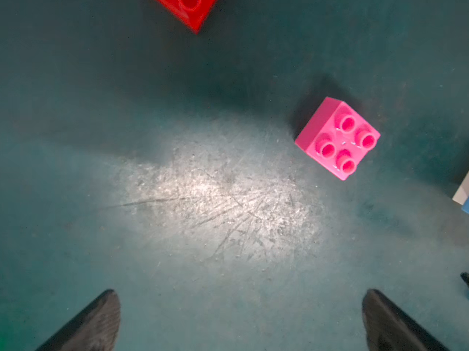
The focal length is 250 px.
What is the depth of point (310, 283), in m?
0.190
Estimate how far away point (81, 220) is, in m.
0.149
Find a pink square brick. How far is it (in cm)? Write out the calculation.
Position in the image: (337, 136)
Edge pixels: (311, 117), (364, 156)
Size in the image = sqrt((364 - 311)^2 + (156 - 117)^2) = 66 px
True size ≈ 3.6 cm
Depth = focal length * true size / size in the image = 250 * 3.6 / 66 = 13.6 cm
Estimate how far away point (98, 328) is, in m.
0.082
